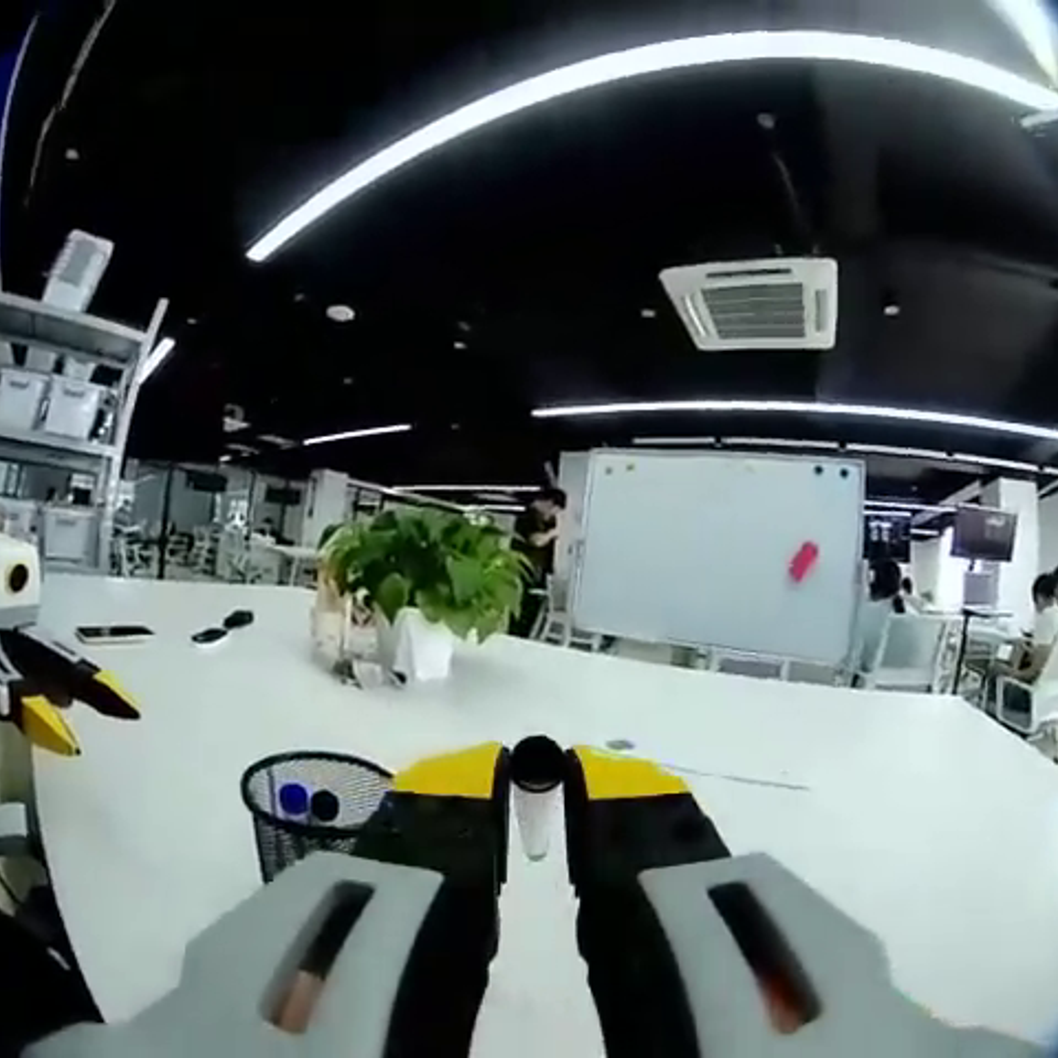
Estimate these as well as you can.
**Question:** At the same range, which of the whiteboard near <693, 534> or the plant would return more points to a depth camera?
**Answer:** the whiteboard

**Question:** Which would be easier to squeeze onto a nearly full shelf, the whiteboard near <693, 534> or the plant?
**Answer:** the plant

